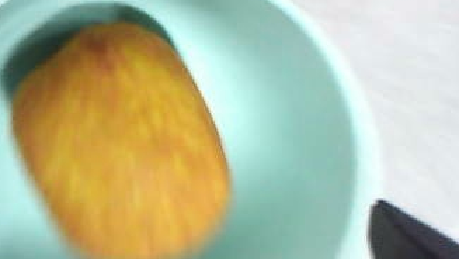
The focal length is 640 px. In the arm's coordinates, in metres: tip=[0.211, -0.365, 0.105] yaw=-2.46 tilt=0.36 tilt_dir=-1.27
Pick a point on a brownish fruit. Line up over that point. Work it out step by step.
Brownish fruit: at (114, 131)
Spot straight below the gripper: (137, 176)
Gap right in the image ≈ -0.006 m
Gap up in the image ≈ 0.012 m
Image right, in the arm's axes = (cos(yaw), sin(yaw)) = (cos(-2.46), sin(-2.46)) = (-0.777, -0.630)
Image up, in the arm's axes = (-sin(yaw), cos(yaw)) = (0.630, -0.777)
Move = gap right × image right + gap up × image up = -0.006 × (-0.777, -0.630) + 0.012 × (0.630, -0.777) = (0.012, -0.006) m
Target = tip + move = (0.211, -0.365) + (0.012, -0.006) = (0.223, -0.371) m
Distance to move = √(0.012² + (-0.006)²) = 0.013 m
Already lined up (within 0.02 m)? 0.013 < 0.02, so yes
